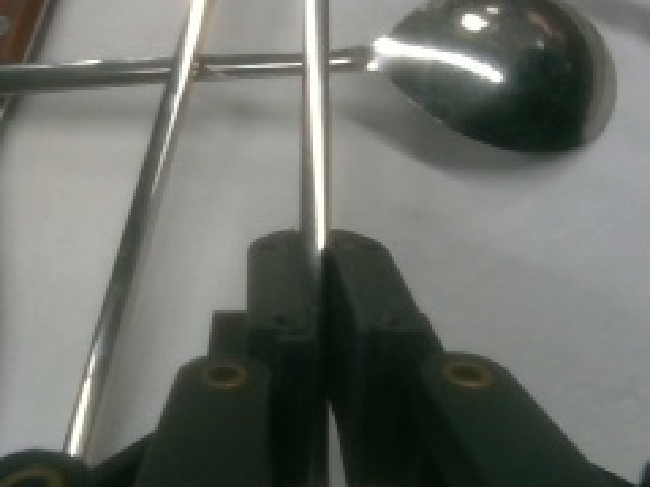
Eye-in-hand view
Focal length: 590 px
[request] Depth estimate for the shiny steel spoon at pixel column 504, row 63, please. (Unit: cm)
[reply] About 12.6 cm.
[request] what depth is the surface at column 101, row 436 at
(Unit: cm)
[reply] About 12.7 cm.
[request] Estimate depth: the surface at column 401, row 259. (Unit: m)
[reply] About 0.131 m.
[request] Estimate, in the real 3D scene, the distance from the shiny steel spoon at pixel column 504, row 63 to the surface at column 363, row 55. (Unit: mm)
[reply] About 31 mm.
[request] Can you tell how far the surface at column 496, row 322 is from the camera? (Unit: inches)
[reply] About 5.0 in.
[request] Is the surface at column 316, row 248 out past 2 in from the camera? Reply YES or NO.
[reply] YES.
